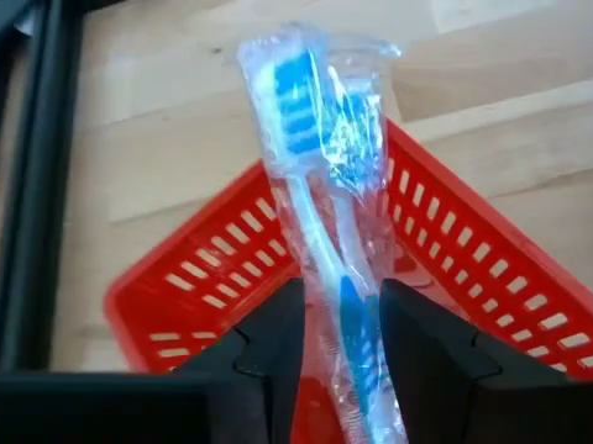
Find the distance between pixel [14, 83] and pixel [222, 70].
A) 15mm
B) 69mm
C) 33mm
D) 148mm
D)
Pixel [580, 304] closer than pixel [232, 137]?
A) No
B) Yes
B)
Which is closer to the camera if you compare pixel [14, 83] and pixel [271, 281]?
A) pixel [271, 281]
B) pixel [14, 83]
A)
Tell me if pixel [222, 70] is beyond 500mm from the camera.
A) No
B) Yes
A)
